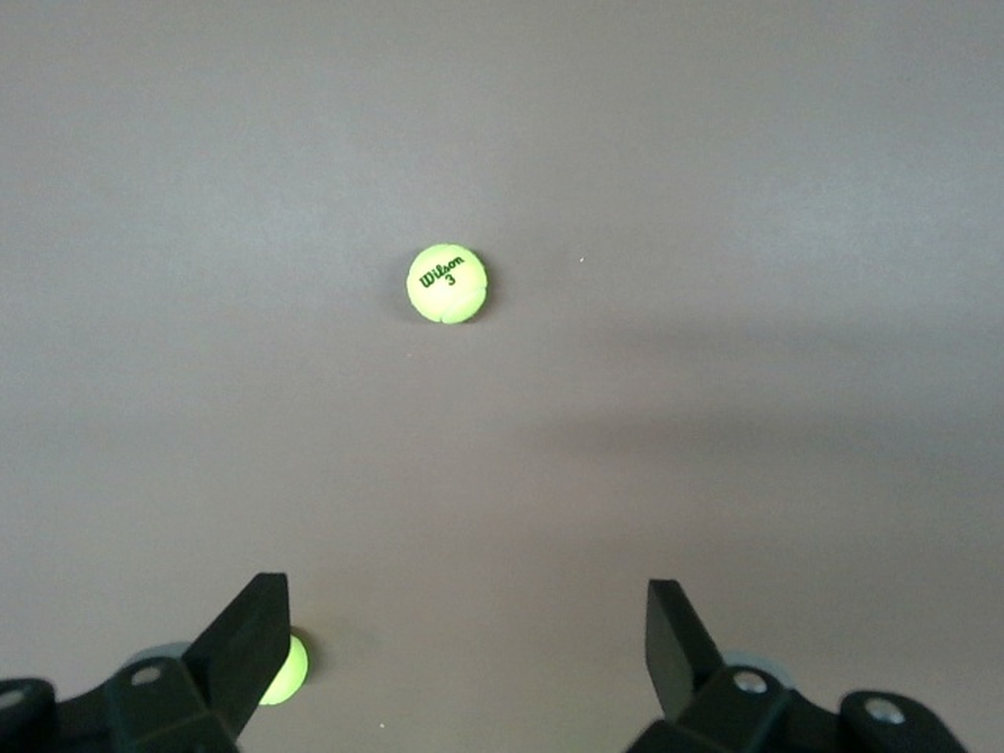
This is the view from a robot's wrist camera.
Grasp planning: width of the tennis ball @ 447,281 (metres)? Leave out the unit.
0.067
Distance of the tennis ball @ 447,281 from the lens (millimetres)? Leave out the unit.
500
